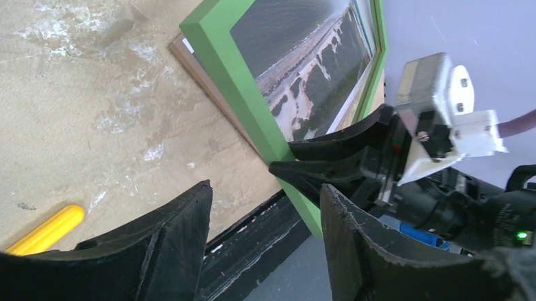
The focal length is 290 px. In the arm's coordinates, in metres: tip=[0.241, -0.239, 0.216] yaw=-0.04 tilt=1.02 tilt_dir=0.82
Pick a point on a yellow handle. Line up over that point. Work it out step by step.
Yellow handle: pixel (37, 242)
Going straight down, the gripper lands at: (121, 144)
Offset right in the picture ≈ -0.071 m
Offset up in the picture ≈ -0.070 m
Picture right, in the arm's axes = (cos(yaw), sin(yaw)) = (cos(-0.04), sin(-0.04)) = (0.999, -0.040)
Picture up, in the arm's axes = (-sin(yaw), cos(yaw)) = (0.040, 0.999)
Move = offset right × picture right + offset up × picture up = -0.071 × (0.999, -0.040) + (-0.070) × (0.040, 0.999) = (-0.074, -0.067) m
Target = tip + move = (0.241, -0.239) + (-0.074, -0.067) = (0.167, -0.306) m
Length of the move = √((-0.074)² + (-0.067)²) = 0.100 m
Lined up before moving (within 0.02 m)? 0.100 ≥ 0.02, so no
